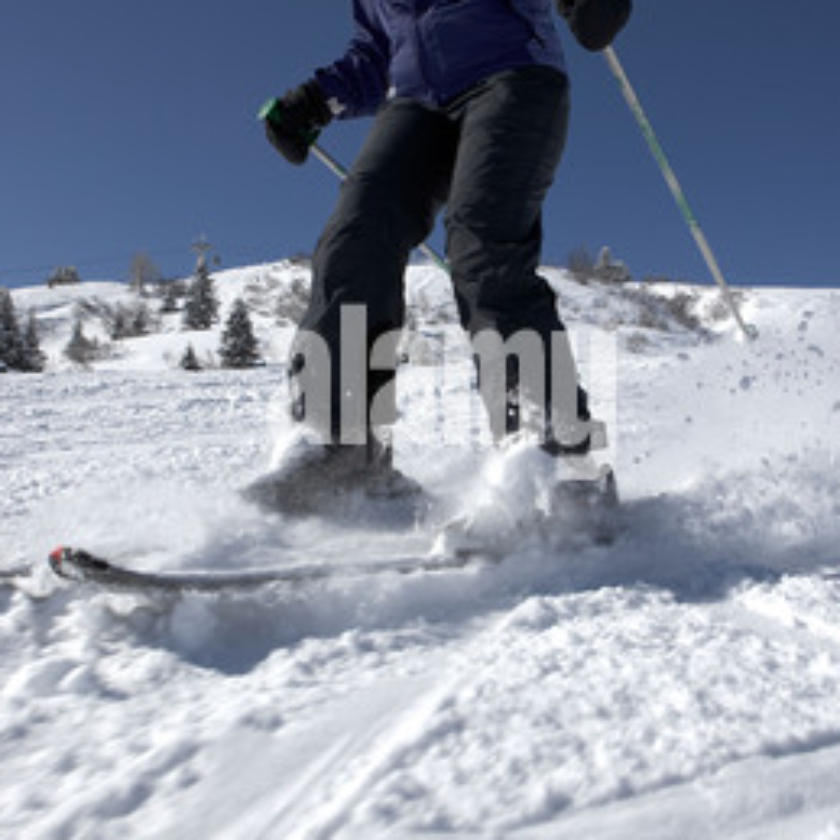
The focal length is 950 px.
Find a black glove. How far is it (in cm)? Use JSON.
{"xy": [591, 1], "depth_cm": 201.9}
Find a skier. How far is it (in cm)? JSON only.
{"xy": [445, 118], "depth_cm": 230.8}
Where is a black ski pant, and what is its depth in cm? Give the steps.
Pixel: (484, 261)
Edge pixels: (361, 439), (501, 72)
Apparent size = √((501 - 361)² + (439 - 72)²) = 393 px
Actual size ≈ 84.7 cm
Depth = focal length × actual size / apparent size = 950 × 84.7 / 393 = 204.7 cm
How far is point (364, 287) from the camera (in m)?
2.07
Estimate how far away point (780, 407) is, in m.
2.31
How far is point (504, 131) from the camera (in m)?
2.07
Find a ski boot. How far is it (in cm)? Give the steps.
Pixel: (335, 478)
Edge pixels: (254, 481), (420, 488)
Apparent size = √((420 - 254)² + (488 - 481)²) = 166 px
Actual size ≈ 34.7 cm
Depth = focal length × actual size / apparent size = 950 × 34.7 / 166 = 198.6 cm
